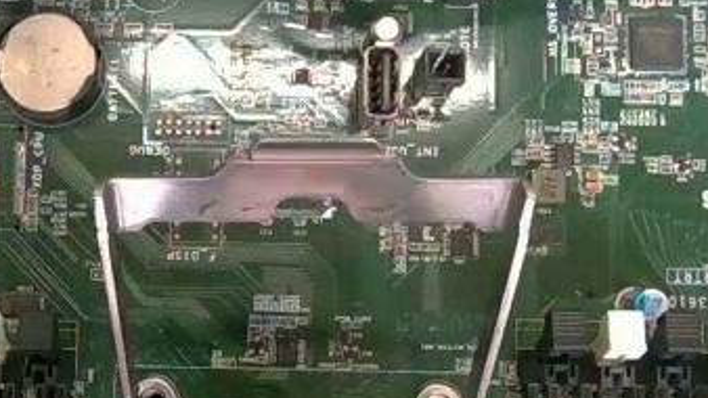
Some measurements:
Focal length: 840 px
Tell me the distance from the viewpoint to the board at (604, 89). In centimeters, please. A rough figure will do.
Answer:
Approximately 17 cm
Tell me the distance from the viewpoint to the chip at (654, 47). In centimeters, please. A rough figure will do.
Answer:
Approximately 17 cm
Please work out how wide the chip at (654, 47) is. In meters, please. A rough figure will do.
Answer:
Approximately 0.01 m
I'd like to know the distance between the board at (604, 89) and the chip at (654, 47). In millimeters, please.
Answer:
Approximately 13 mm
